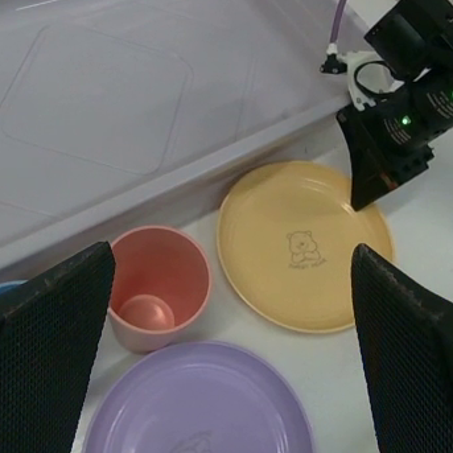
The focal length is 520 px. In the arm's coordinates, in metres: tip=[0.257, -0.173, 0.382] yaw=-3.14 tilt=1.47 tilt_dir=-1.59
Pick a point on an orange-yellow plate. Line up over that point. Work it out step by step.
Orange-yellow plate: at (289, 227)
Going straight down, the gripper lands at: (142, 438)
Offset right in the image ≈ 0.136 m
Offset up in the image ≈ 0.225 m
Image right, in the arm's axes = (cos(yaw), sin(yaw)) = (cos(-3.14), sin(-3.14)) = (-1.000, -0.002)
Image up, in the arm's axes = (-sin(yaw), cos(yaw)) = (0.002, -1.000)
Move = offset right · image right + offset up · image up = 0.136 · (-1.000, -0.002) + 0.225 · (0.002, -1.000) = (-0.136, -0.225) m
New position = tip + move = (0.257, -0.173) + (-0.136, -0.225) = (0.121, -0.398) m
Distance to move = √((-0.136)² + (-0.225)²) = 0.263 m
Lined up before moving (within 0.02 m)? 0.263 ≥ 0.02, so no
